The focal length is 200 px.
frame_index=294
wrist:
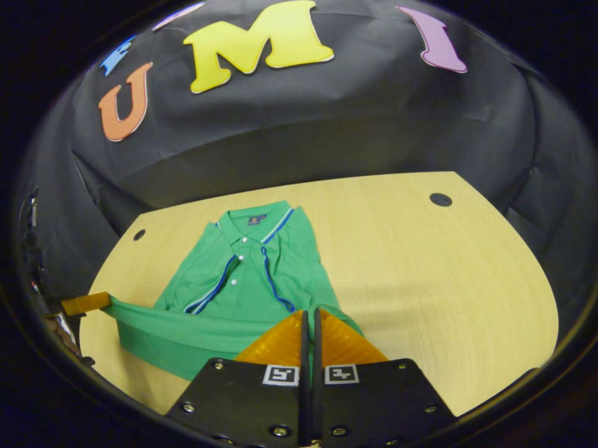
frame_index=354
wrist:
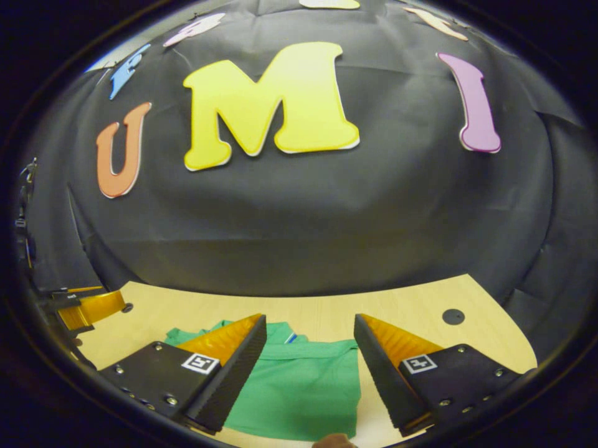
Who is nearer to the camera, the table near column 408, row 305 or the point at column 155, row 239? table near column 408, row 305
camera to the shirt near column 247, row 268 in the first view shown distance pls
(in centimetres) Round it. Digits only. 32
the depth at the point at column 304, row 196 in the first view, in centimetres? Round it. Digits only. 47
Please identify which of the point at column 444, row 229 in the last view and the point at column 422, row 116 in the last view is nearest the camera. point at column 422, row 116 in the last view
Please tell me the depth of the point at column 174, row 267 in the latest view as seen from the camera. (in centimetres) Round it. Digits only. 45
